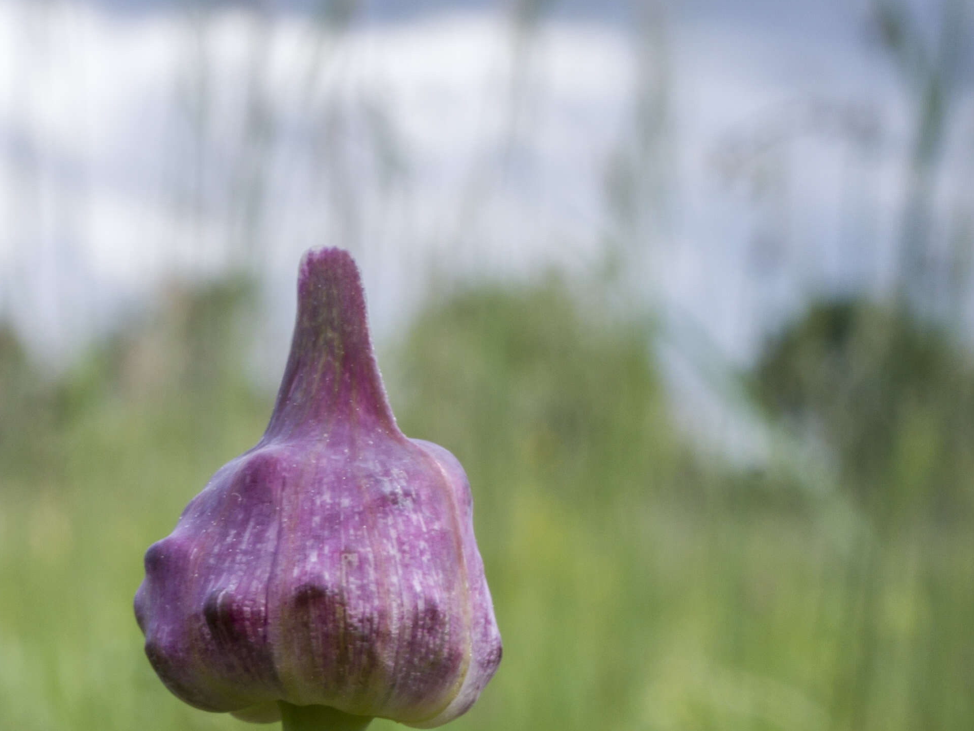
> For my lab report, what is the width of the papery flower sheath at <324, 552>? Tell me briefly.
Width-wise, the papery flower sheath at <324, 552> comes in at 3.0 centimeters.
